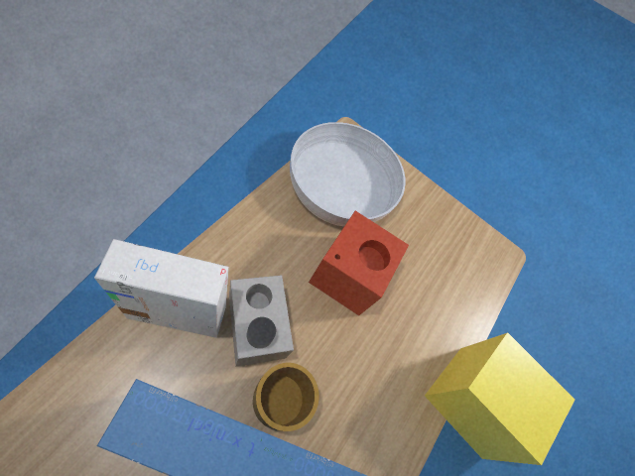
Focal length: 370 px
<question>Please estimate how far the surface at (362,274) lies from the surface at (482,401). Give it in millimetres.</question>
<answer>About 139 mm</answer>
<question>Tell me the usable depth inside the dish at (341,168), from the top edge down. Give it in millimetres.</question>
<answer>About 28 mm</answer>
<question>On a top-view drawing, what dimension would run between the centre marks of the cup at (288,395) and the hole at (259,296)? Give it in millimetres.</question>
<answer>About 84 mm</answer>
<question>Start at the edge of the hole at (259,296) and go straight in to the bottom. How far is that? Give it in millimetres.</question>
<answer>About 23 mm</answer>
